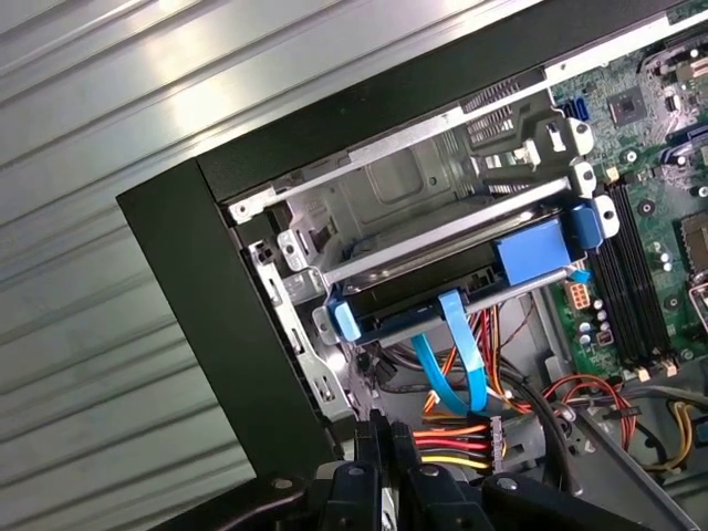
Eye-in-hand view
<question>I need to know: is the surface at 248,139 over 10 cm from the camera?</question>
<answer>Yes</answer>
<question>distance camera the surface at 312,200</question>
<answer>25.8 cm</answer>
<question>In this image, which is closer: the surface at 106,462 or the surface at 362,37?</question>
<answer>The surface at 362,37</answer>
<question>Estimate how far from the lens the surface at 309,405 is.</question>
<answer>17.9 cm</answer>
<question>Is distance camera to the surface at 304,202 smaller than 40 cm?</question>
<answer>Yes</answer>
